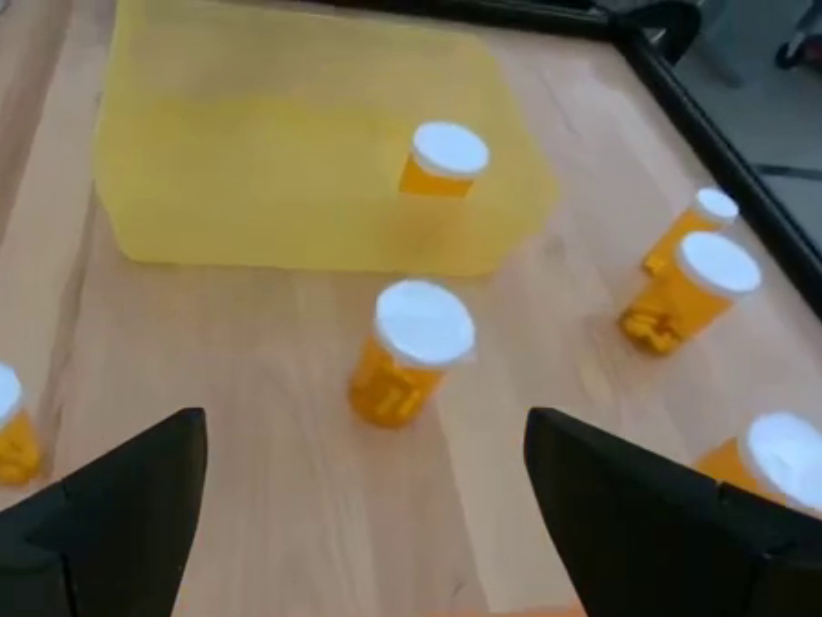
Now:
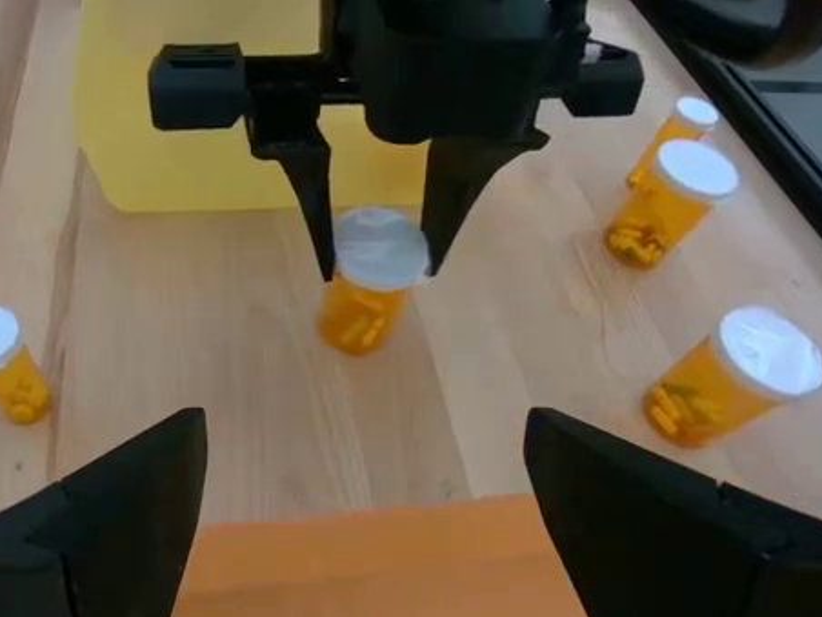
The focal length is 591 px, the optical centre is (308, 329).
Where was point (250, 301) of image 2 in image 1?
[259, 365]
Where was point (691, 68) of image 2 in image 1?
[707, 160]
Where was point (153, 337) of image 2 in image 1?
[156, 398]
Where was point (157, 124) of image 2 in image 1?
moved
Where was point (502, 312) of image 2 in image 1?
[517, 393]
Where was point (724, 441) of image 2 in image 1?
hidden
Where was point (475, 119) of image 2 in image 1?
moved
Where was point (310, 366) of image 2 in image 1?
[318, 440]
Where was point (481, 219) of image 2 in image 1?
[497, 293]
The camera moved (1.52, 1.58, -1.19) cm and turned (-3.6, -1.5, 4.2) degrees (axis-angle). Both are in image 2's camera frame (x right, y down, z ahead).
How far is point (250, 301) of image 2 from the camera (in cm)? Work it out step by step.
Match in image 1: (259, 365)
Lens distortion: small
Corrected for the turn = (259, 365) rotated by (3.6, 1.5, -4.2) degrees = (276, 331)
Parallax in y = 331 − 301 = 30 px
Pixels from centre = 331 − 329 = 2 px
Depth = (focal length × move down − pixels from centre × move ahead) / parallax = (591 × 1.58 − 2 × (-1.19)) / 30 = (933.78 − (-2.38)) / 30 = 936.16 / 30 = 31.2 cm
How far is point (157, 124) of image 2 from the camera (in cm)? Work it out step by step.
Match in image 1: it moved, so can't triangulate
Estimated depth ≈ 20.1 cm
